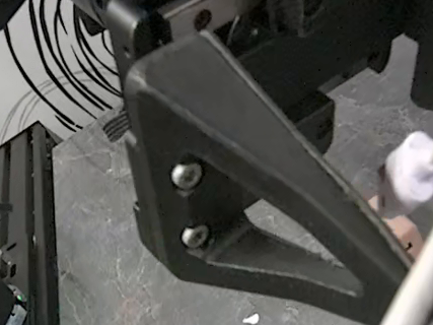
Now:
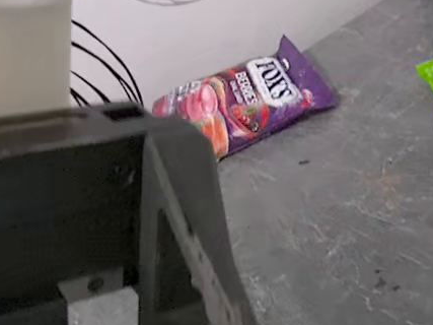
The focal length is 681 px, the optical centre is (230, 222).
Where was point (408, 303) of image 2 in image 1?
out of view
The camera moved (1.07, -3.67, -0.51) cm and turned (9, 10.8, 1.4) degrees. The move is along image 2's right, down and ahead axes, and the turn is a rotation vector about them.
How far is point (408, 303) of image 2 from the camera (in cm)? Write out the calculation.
Same point in image 1: out of view, so can't triangulate
Depth: about 42.5 cm
